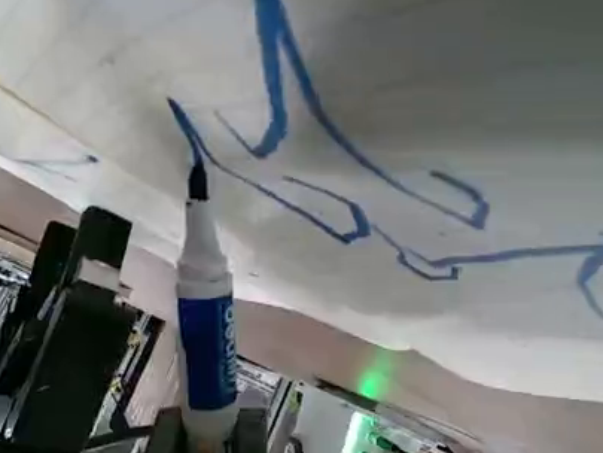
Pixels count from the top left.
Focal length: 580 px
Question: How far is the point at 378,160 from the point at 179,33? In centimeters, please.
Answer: It comes to 3.6 cm.

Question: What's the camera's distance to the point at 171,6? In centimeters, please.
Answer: The depth is 7.7 cm.

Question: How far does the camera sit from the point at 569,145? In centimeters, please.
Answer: Estimated at 7.2 cm.

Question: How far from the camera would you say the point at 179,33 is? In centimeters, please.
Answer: I'd say 8.2 cm.

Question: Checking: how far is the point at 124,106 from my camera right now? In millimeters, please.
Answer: Looks like 113 mm.

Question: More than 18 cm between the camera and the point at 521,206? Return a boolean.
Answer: False

